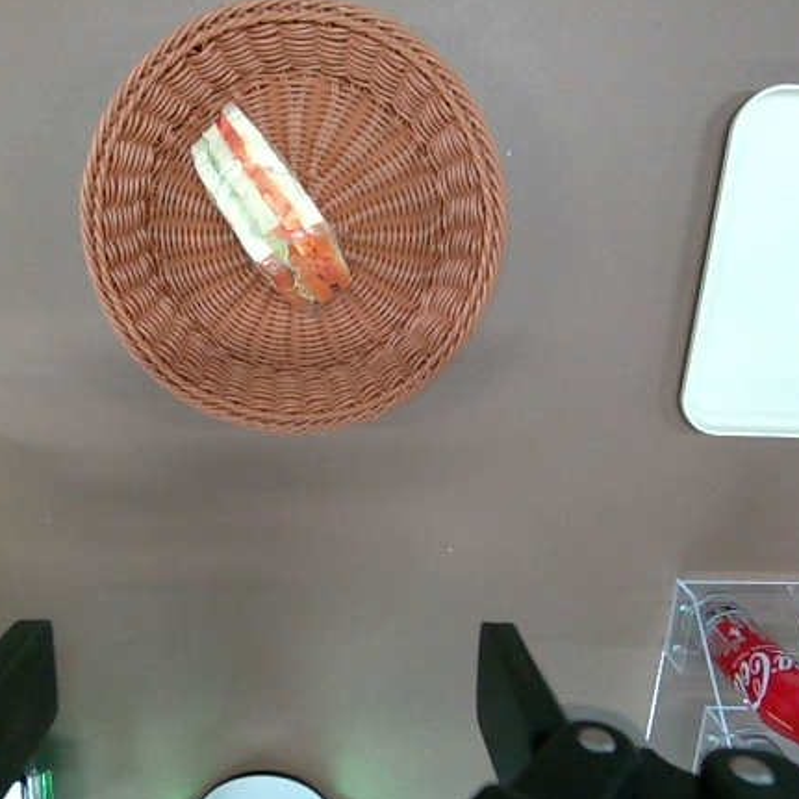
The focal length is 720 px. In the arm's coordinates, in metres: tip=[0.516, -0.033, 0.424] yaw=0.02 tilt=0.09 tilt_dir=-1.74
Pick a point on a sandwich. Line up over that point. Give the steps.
Sandwich: pixel (266, 208)
Going straight down, the gripper lands at: (315, 336)
Error right in the image ~ -0.026 m
Error up in the image ~ 0.096 m
Image right, in the arm's axes = (cos(yaw), sin(yaw)) = (cos(0.02), sin(0.02)) = (1.000, 0.020)
Image up, in the arm's axes = (-sin(yaw), cos(yaw)) = (-0.020, 1.000)
Move = error right * image right + error up * image up = -0.026 * (1.000, 0.020) + 0.096 * (-0.020, 1.000) = (-0.028, 0.095) m
Goal = tip + move = (0.516, -0.033) + (-0.028, 0.095) = (0.488, 0.062) m
Length of the move = sqrt((-0.028)**2 + 0.095**2) = 0.099 m
Lined up before moving (within 0.02 m)? 0.099 >= 0.02, so no
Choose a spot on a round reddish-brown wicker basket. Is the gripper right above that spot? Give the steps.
Round reddish-brown wicker basket: pixel (154, 319)
Going straight down, the gripper lands at: (315, 336)
Error right in the image ~ -0.119 m
Error up in the image ~ 0.017 m
Image right, in the arm's axes = (cos(yaw), sin(yaw)) = (cos(0.02), sin(0.02)) = (1.000, 0.020)
Image up, in the arm's axes = (-sin(yaw), cos(yaw)) = (-0.020, 1.000)
Move = error right * image right + error up * image up = -0.119 * (1.000, 0.020) + 0.017 * (-0.020, 1.000) = (-0.119, 0.015) m
Goal = tip + move = (0.516, -0.033) + (-0.119, 0.015) = (0.397, -0.018) m
Length of the move = sqrt((-0.119)**2 + 0.015**2) = 0.120 m
Lined up (within 0.02 m)? 0.120 >= 0.02, so no
